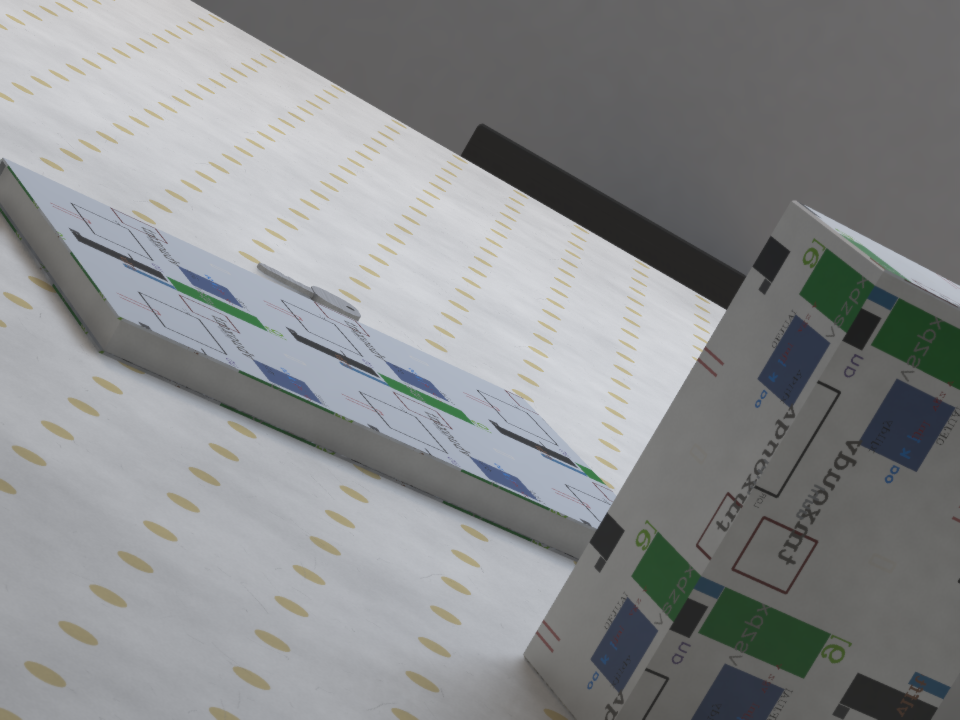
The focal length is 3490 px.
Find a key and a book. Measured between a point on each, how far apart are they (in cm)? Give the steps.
Key: at (314, 293), depth ≈ 139.7 cm
Book: at (304, 367), depth ≈ 119.4 cm
Gap across the image ≈ 3.0 cm
Depth gap = 139.7 − 119.4 = 20.3 cm
Distance = √(gap across the image² + depth gap²) = √(3.0² + 20.3²) = 20.5 cm
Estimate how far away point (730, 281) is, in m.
4.750
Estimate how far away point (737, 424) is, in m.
0.998
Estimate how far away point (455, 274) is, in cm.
165.3
